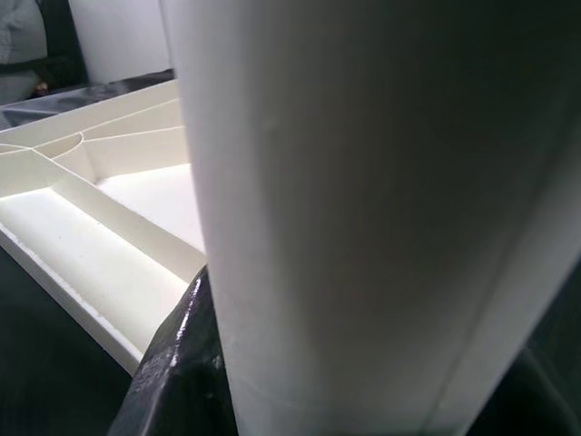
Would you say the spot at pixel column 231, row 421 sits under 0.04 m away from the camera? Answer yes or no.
no
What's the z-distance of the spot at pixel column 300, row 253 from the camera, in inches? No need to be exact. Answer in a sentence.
The distance from the camera to the spot at pixel column 300, row 253 is 2 in.
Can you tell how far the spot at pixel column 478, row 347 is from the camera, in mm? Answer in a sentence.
The spot at pixel column 478, row 347 is at a depth of 61 mm.
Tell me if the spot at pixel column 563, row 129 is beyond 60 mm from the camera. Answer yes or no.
no
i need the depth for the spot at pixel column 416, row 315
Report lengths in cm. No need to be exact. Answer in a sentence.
Seen from the camera, the spot at pixel column 416, row 315 lies at a depth of 6 cm.
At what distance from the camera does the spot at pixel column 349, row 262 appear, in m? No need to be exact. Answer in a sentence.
The distance from the camera to the spot at pixel column 349, row 262 is 0.05 m.
